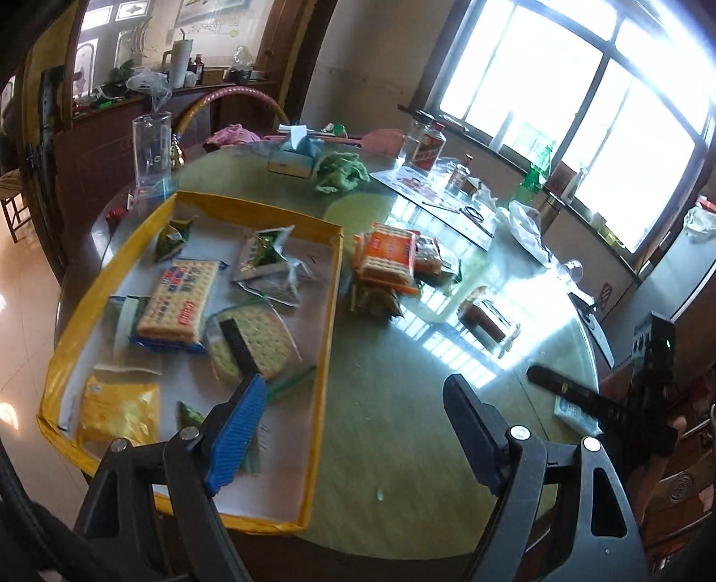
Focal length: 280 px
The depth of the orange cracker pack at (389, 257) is 30.6 cm.
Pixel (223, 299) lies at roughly 25.2 cm from the camera.
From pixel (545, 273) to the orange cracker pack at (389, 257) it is 55.1 cm.
